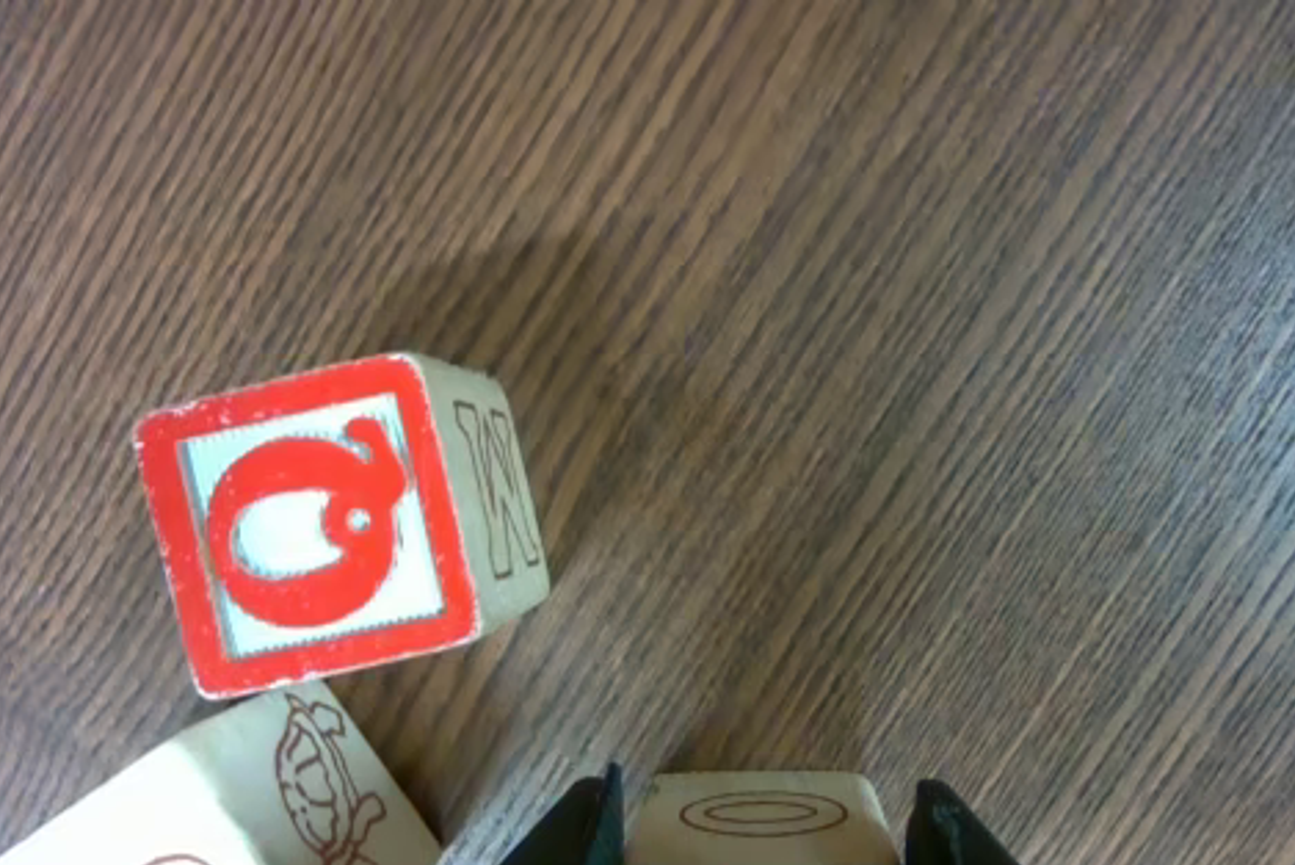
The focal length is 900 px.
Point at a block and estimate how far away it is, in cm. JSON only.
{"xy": [335, 479], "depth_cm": 8.8}
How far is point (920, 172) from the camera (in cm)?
11.7
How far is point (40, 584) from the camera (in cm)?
11.8
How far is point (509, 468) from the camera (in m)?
0.110
